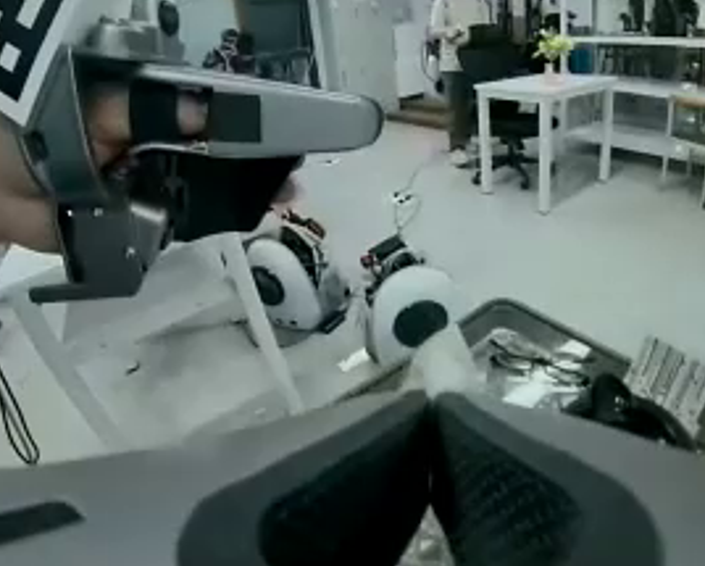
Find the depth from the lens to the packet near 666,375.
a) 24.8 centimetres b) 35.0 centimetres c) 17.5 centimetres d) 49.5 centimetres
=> b
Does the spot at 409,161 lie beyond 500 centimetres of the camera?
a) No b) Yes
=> a
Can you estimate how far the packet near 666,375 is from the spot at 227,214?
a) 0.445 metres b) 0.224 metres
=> a
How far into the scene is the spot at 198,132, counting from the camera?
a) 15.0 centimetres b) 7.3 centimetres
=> a
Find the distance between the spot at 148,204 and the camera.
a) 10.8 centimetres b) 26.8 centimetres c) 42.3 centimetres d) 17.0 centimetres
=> d
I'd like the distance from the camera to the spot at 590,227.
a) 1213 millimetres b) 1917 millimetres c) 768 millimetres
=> b
